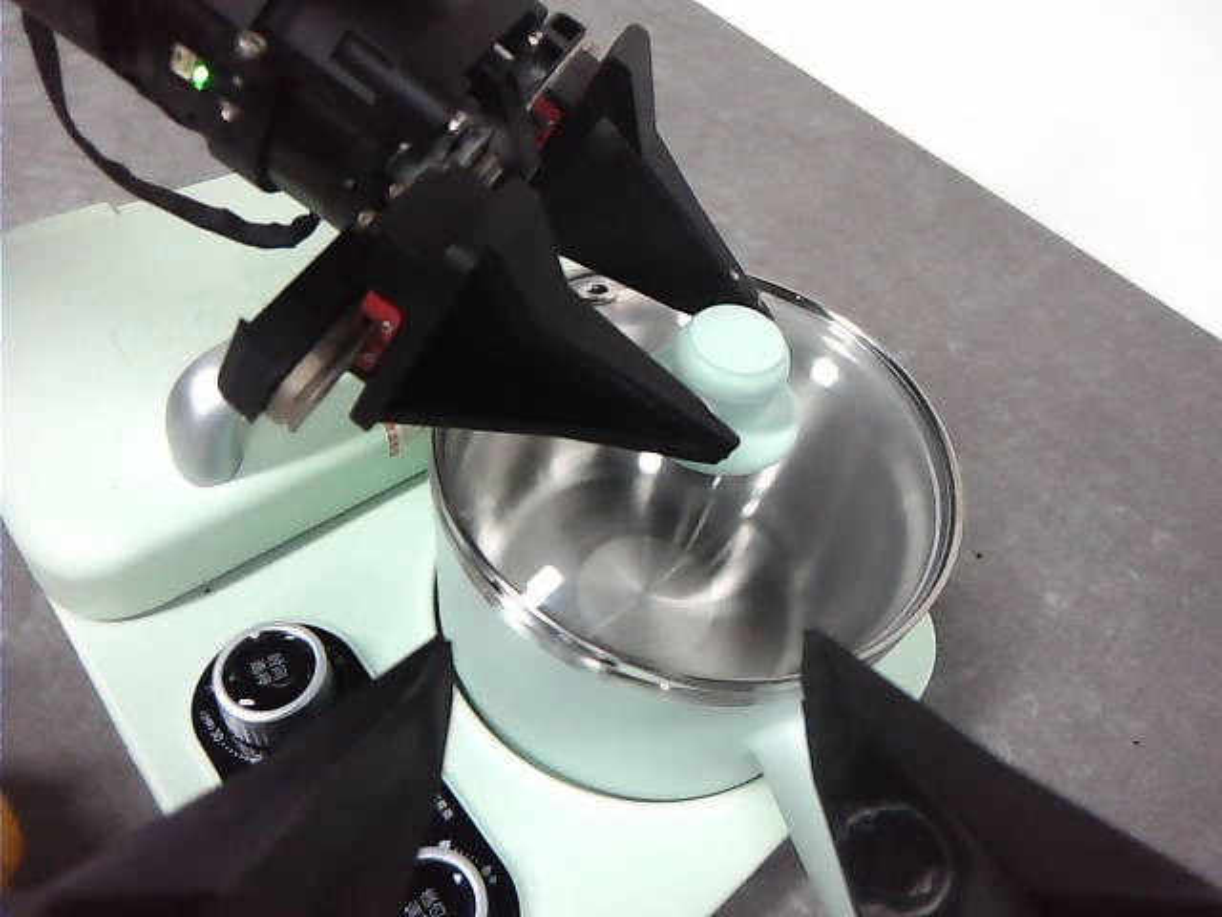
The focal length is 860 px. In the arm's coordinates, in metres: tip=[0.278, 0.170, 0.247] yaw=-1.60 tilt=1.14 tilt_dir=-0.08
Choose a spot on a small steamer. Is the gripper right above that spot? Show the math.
Small steamer: at (575, 717)
Going straight down, the gripper lands: below the picture
Error right in the picture ≈ 0.001 m
Error up in the picture ≈ 0.049 m
Picture right, in the arm's axes = (cos(yaw), sin(yaw)) = (cos(-1.60), sin(-1.60)) = (-0.029, -1.000)
Picture up, in the arm's axes = (-sin(yaw), cos(yaw)) = (1.000, -0.029)
Move = error right × picture right + error up × picture up = 0.001 × (-0.029, -1.000) + 0.049 × (1.000, -0.029) = (0.049, -0.002) m
Target = tip + move = (0.278, 0.170) + (0.049, -0.002) = (0.327, 0.168) m
Distance to move = √(0.049² + (-0.002)²) = 0.049 m
Lined up (within 0.02 m)? 0.049 ≥ 0.02, so no
